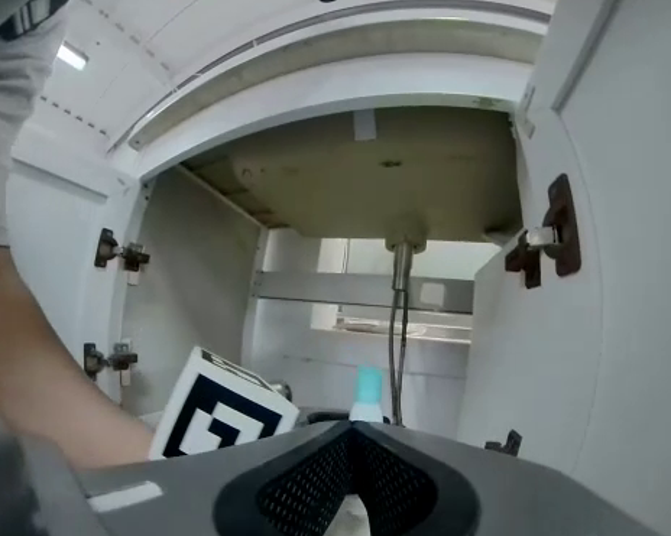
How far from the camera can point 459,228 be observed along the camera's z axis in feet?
1.228

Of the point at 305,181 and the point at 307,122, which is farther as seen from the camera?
the point at 305,181

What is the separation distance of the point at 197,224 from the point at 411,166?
1.702ft

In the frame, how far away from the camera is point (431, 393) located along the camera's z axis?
51.0 centimetres

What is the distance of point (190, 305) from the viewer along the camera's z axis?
1.678ft

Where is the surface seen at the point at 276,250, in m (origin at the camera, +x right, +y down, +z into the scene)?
(-0.198, -0.061, 0.741)

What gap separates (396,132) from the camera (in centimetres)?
23.4

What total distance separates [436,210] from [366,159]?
0.469 ft

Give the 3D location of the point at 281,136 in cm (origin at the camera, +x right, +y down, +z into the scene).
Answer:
(-7.2, -17.4, 27.3)

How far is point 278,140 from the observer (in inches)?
11.01

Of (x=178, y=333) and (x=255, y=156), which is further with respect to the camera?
(x=178, y=333)

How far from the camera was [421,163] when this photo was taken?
261 mm

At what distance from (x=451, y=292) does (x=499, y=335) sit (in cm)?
33.1

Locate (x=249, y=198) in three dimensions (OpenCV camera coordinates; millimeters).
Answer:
(-242, -200, 606)

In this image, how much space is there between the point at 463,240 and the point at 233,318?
66.7 cm

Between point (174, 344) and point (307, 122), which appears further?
point (174, 344)

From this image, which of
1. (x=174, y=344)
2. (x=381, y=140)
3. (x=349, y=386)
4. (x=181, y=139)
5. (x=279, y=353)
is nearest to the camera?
(x=381, y=140)

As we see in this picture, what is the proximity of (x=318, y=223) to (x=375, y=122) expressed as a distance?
26.3 centimetres

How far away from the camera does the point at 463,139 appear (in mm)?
212

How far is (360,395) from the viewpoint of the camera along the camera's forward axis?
167 millimetres

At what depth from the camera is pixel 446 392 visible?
1.636 feet

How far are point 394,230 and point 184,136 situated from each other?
0.383m

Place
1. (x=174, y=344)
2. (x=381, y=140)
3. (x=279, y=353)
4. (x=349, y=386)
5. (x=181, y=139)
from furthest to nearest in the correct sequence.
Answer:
(x=279, y=353) > (x=349, y=386) > (x=174, y=344) > (x=181, y=139) > (x=381, y=140)
